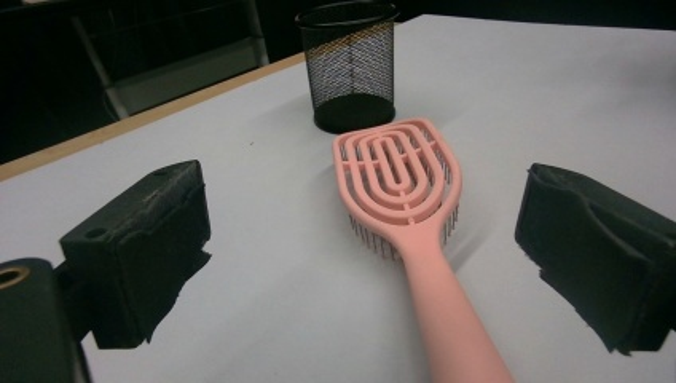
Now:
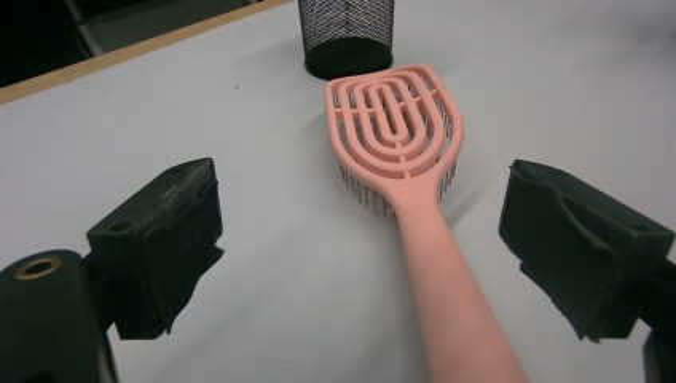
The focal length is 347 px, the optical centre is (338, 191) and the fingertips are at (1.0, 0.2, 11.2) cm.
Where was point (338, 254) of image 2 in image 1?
[348, 298]
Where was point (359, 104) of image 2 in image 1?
[364, 156]
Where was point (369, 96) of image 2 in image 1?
[373, 149]
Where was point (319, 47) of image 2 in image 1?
[327, 103]
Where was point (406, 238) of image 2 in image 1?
[412, 280]
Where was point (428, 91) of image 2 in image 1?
[427, 143]
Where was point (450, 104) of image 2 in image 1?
[448, 154]
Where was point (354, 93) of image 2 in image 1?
[360, 146]
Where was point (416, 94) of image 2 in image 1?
[417, 146]
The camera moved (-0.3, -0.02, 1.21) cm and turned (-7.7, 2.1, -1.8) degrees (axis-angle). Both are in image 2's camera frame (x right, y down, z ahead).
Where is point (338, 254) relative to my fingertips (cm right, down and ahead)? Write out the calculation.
Match in image 1: (348, 298)
Lens distortion: small
With the camera's turn undone = (348, 298) rotated by (7.7, -2.1, 1.8) degrees = (333, 249)
Disparity in x = 333 - 338 = -5 px, too small to triangulate
Depth by eye ≈ 17.9 cm
Right of the camera = (x - centre x) · depth / focal length = (338 - 338) · 17.9 / 347 = 0.0 cm
Down from the camera = (y - centre y) · depth / focal length = (254 - 191) · 17.9 / 347 = 3.2 cm
From the fingertips = (right, down, depth) - fingertips = (0.0, 3.2, 17.9) - (1.0, 0.2, 11.2) = (-1.0, 3.0, 6.7) cm
Between the fingers? no
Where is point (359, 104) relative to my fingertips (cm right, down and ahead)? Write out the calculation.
Match in image 1: (364, 156)
Lens distortion: small
With the camera's turn undone = (364, 156) rotated by (7.7, -2.1, 1.8) degrees = (354, 109)
Disparity in x = 354 - 359 = -5 px, too small to triangulate
Depth by eye ≈ 21.1 cm
Right of the camera = (x - centre x) · depth / focal length = (359 - 338) · 21.1 / 347 = 1.3 cm
Down from the camera = (y - centre y) · depth / focal length = (104 - 191) · 21.1 / 347 = -5.3 cm
From the fingertips = (right, down, depth) - fingertips = (1.3, -5.3, 21.1) - (1.0, 0.2, 11.2) = (0.3, -5.5, 9.9) cm
Between the fingers? no
